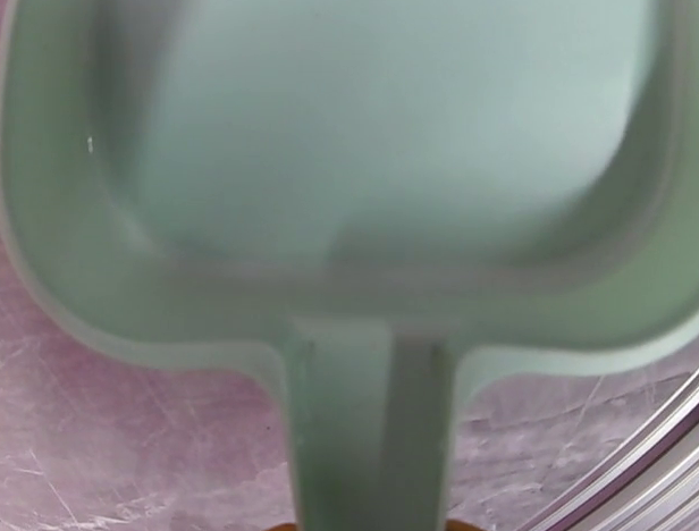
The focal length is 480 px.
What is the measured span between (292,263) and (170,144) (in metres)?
0.04

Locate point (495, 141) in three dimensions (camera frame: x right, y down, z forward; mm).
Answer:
(28, -25, 88)

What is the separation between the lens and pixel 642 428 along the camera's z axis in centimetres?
14.5

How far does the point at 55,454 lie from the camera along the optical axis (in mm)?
176

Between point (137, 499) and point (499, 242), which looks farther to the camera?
point (137, 499)

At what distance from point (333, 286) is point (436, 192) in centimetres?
2.7

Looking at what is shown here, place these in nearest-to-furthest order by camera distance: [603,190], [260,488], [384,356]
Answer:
[384,356] < [603,190] < [260,488]

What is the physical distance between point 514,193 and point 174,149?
2.82 inches

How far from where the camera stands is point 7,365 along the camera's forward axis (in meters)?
0.15

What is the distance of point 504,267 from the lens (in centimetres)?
9.2

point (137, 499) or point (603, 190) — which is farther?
point (137, 499)

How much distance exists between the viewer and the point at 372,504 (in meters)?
0.07

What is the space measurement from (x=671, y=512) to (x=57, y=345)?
288mm

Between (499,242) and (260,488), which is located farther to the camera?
(260,488)

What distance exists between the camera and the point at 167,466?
0.17 metres

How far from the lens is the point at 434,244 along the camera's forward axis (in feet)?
0.31

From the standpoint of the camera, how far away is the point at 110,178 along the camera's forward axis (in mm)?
95

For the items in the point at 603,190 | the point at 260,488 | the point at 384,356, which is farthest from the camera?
the point at 260,488

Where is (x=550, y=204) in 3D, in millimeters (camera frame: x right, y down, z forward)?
(40, -13, 89)

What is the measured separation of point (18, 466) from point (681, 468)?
33.2cm

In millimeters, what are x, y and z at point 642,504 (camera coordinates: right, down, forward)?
(140, 111, 172)

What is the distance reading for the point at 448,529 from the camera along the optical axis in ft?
0.26

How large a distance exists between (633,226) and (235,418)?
0.13m
